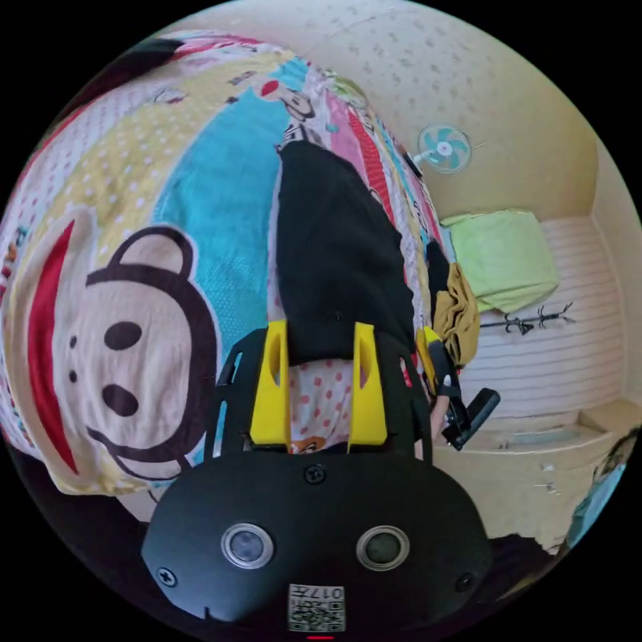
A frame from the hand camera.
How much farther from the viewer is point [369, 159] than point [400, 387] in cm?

32.7

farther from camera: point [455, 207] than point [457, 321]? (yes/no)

Yes.

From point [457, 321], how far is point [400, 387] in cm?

54.1

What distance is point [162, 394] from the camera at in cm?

8.4

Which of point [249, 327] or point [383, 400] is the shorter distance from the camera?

point [383, 400]

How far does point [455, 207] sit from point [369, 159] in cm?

177.0

